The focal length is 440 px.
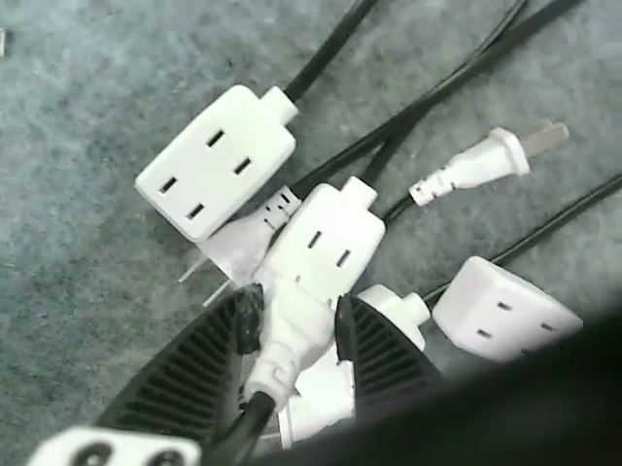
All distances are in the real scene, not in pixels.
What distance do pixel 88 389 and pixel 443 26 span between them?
195 mm

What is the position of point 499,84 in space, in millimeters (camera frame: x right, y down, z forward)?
(64, -53, 157)

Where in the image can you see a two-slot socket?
(330, 243)

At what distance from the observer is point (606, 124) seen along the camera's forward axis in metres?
0.16

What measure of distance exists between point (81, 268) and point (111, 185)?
3.5cm

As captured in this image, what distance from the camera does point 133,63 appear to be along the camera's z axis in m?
0.15

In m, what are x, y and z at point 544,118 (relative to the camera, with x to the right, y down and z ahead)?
(0.081, -0.041, 0.159)

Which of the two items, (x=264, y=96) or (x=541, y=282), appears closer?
(x=264, y=96)

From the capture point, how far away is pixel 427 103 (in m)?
0.15

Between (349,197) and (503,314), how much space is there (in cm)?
6.9

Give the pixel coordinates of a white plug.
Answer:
(287, 349)

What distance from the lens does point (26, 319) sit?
0.17m

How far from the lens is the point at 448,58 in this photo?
155 mm

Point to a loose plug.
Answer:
(481, 161)

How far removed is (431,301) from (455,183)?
0.163 feet

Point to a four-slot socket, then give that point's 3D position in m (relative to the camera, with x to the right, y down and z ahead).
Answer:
(215, 161), at (-0.034, -0.023, 0.142)

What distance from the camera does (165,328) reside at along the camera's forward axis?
0.578 ft

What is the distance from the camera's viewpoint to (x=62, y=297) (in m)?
0.17

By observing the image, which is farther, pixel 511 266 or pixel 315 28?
pixel 511 266

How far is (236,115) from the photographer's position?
0.14m

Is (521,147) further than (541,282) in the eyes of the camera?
No
